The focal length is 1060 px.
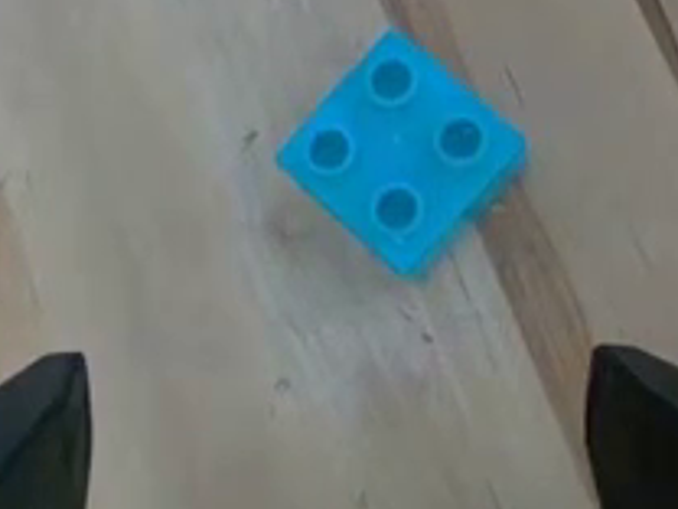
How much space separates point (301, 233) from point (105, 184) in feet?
0.141

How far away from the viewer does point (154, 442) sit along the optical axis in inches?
8.23

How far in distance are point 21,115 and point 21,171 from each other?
0.48 inches

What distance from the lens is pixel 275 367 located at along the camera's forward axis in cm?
20.7

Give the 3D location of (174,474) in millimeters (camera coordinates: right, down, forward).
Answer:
(-33, 43, 208)

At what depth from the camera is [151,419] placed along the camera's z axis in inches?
8.25

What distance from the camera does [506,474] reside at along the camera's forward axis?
0.196m

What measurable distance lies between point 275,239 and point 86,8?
0.066 m

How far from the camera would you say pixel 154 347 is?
0.211 meters

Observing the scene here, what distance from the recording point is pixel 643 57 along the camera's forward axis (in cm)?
20.1

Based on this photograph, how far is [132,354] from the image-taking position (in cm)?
21.2

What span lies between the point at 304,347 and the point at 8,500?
12.9cm

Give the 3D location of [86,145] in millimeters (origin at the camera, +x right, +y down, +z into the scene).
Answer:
(-53, -23, 219)

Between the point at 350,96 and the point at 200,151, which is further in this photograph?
the point at 200,151

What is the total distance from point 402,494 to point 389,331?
0.030 m

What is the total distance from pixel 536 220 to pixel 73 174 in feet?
0.310

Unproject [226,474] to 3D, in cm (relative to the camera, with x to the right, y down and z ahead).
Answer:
(-2.2, 4.2, 20.6)

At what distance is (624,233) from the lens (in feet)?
0.648

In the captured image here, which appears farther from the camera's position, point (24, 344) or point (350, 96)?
point (24, 344)

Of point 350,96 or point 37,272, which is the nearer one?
point 350,96

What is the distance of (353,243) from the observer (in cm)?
20.7
